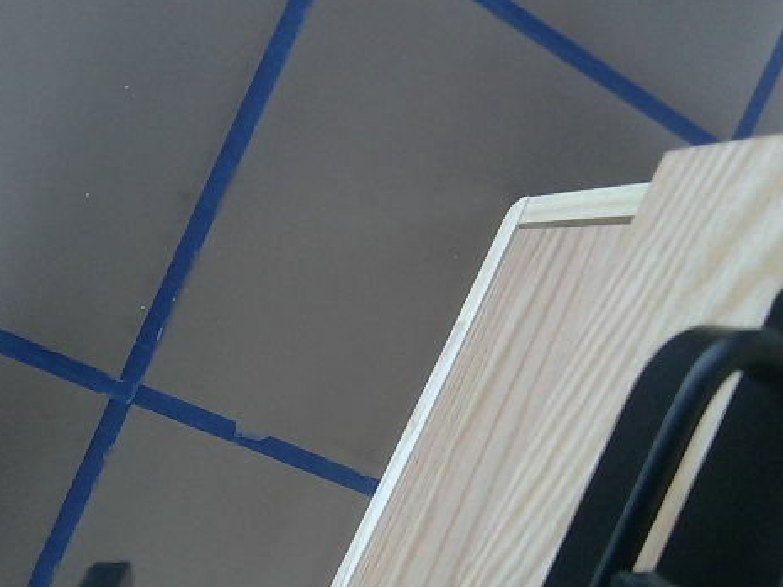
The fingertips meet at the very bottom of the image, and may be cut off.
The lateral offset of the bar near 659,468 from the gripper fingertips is 47 mm right.
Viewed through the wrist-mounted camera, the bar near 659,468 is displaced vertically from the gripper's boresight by 31 mm up.
